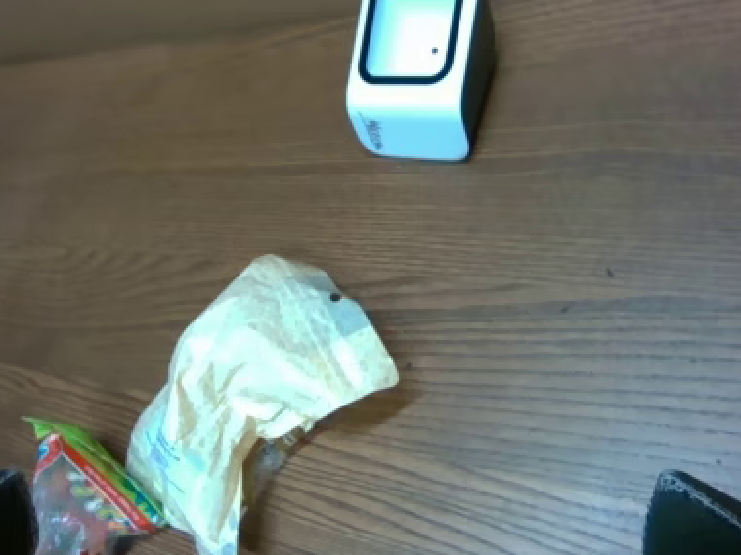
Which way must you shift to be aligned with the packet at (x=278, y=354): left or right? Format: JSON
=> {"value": "left"}
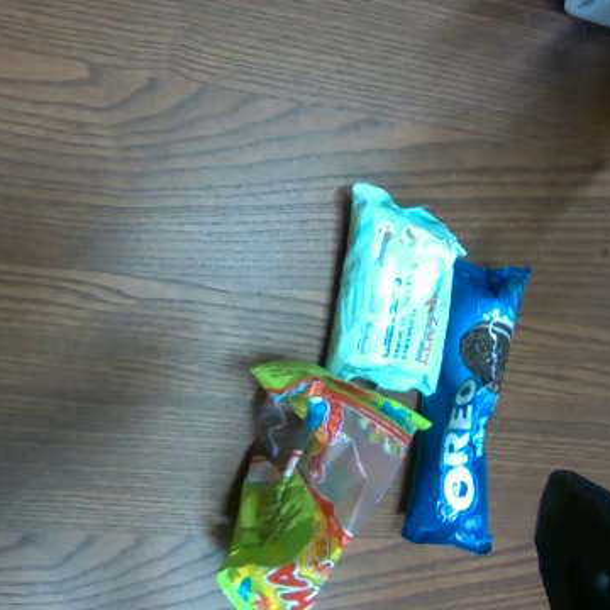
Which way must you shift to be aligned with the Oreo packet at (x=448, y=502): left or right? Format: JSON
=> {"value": "right"}
